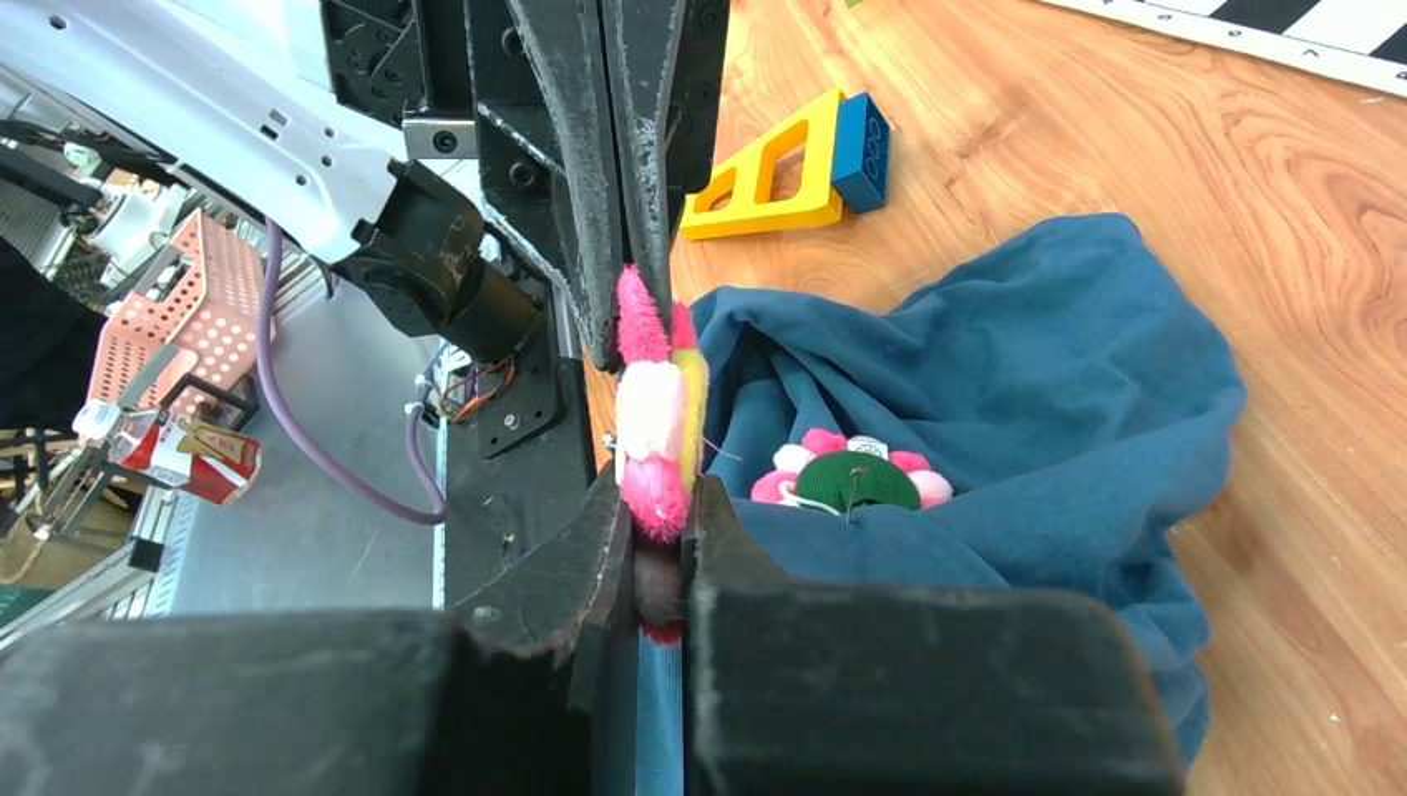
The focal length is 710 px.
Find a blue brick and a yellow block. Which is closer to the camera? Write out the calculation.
Blue brick: at (861, 131), depth ≈ 40.4 cm
Yellow block: at (745, 173), depth ≈ 45.6 cm
Comparison: 40.4 < 45.6
Answer: blue brick
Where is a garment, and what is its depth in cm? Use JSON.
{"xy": [1047, 373], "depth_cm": 26.8}
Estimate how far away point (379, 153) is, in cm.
41.1
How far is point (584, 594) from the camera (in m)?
0.080
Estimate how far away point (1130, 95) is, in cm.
36.0
